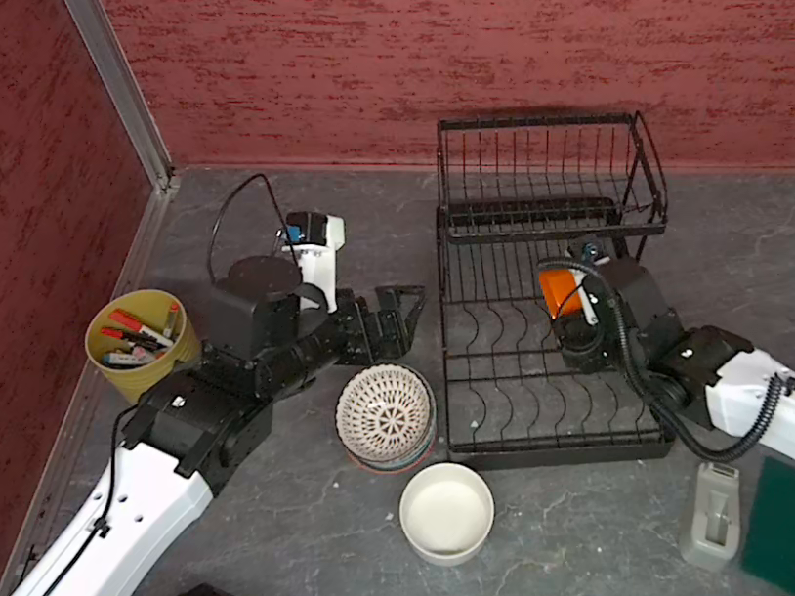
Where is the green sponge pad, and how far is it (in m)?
(793, 532), 0.852 m
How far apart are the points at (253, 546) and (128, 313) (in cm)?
32.6
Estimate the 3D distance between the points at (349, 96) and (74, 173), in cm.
41.9
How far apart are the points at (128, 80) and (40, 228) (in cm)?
30.1
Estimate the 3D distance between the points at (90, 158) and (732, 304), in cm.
98.9
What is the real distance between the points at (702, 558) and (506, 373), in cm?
33.3
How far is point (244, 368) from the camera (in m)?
0.54
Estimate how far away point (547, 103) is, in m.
1.15
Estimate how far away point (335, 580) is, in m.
0.82
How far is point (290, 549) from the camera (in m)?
0.84
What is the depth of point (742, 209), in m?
1.20
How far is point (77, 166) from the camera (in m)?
1.02
